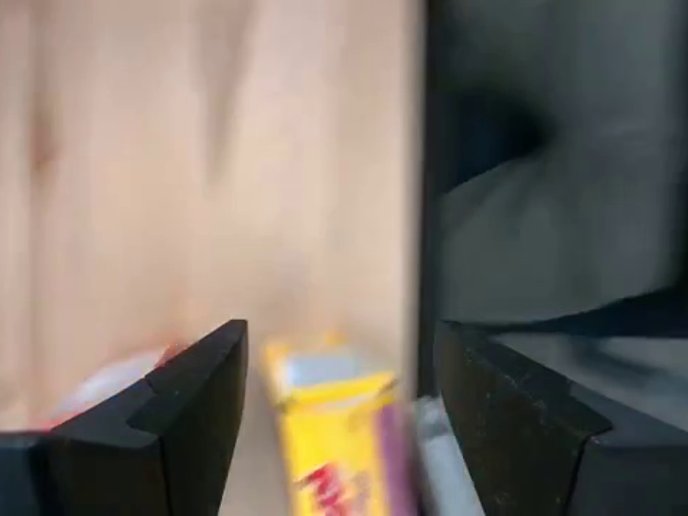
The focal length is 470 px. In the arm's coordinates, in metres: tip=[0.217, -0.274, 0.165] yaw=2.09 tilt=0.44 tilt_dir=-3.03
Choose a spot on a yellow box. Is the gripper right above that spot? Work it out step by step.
Yellow box: at (331, 432)
Spot straight below the gripper: (270, 307)
Gap right in the image ≈ 0.011 m
Gap up in the image ≈ -0.041 m
Image right, in the arm's axes = (cos(yaw), sin(yaw)) = (cos(2.09), sin(2.09)) = (-0.496, 0.868)
Image up, in the arm's axes = (-sin(yaw), cos(yaw)) = (-0.868, -0.496)
Move = gap right × image right + gap up × image up = 0.011 × (-0.496, 0.868) + (-0.041) × (-0.868, -0.496) = (0.030, 0.030) m
Goal = tip + move = (0.217, -0.274) + (0.030, 0.030) = (0.247, -0.244) m
Length of the move = √(0.030² + 0.030²) = 0.042 m
Lined up (within 0.02 m)? 0.042 ≥ 0.02, so no
